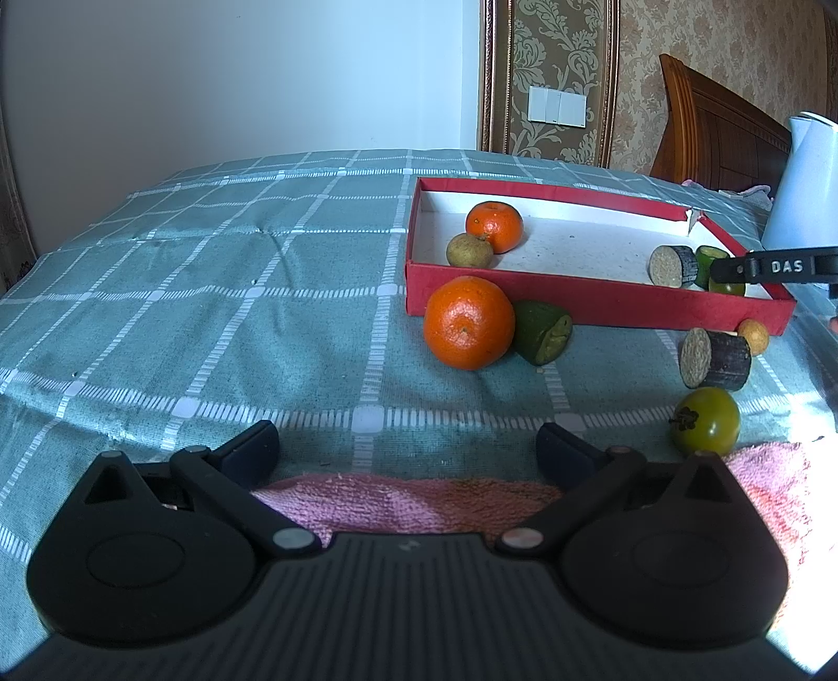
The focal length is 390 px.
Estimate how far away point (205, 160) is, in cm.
77.1
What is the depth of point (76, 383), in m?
0.169
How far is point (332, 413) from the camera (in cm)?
16.6
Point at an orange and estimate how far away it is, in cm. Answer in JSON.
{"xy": [470, 318], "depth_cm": 17.0}
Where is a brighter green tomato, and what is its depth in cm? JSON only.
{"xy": [705, 421], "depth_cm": 12.3}
